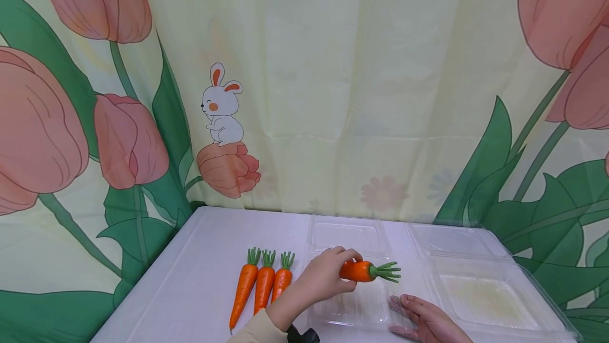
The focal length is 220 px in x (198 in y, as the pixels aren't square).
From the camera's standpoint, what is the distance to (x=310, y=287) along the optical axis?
1.263 feet

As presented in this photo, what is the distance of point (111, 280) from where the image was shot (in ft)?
1.709

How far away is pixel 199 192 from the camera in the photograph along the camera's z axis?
0.834 metres

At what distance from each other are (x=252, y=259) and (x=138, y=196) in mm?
371

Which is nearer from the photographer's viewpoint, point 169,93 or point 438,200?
point 169,93

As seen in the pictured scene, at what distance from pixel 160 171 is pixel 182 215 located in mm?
186

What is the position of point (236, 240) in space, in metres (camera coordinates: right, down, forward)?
(-0.202, 0.237, 0.692)

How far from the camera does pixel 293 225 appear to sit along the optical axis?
727mm

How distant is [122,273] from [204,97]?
53.3cm

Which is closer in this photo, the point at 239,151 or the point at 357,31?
the point at 357,31

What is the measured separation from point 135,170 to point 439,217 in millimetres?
941

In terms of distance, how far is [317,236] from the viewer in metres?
0.685

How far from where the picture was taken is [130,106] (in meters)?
0.567

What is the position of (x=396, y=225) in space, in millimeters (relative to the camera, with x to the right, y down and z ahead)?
(307, 194, 720)

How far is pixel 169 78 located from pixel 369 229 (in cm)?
76.2

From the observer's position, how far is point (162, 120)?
67.3cm

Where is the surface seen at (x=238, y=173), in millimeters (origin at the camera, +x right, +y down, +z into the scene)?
(-216, 8, 762)

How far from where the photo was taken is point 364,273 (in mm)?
438

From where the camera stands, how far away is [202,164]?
718mm

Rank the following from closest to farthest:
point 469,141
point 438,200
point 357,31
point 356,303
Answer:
point 357,31 < point 356,303 < point 469,141 < point 438,200

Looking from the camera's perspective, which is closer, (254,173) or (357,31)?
(357,31)

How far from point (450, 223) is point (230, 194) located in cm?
74.9

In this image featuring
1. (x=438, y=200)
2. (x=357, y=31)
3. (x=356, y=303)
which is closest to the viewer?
(x=357, y=31)
